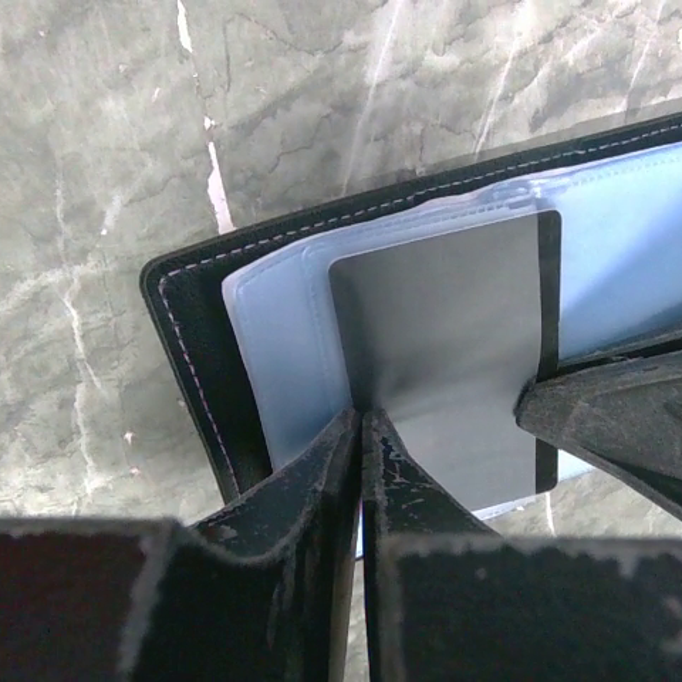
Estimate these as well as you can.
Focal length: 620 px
To centre the card holder at column 186, row 273 in a zoomed-in view, which direction should the view window pan, right or left? Left
For a narrow frame that holds only half the photo, left or right, which half should go in so the grey credit card at column 449, row 297 is included? Right
